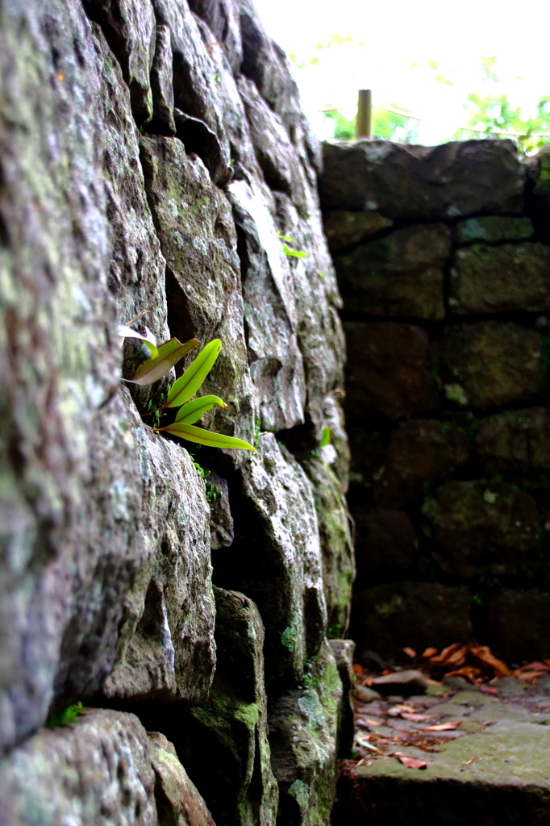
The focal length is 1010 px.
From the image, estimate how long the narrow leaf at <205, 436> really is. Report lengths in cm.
9.0
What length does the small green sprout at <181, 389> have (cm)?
13.6
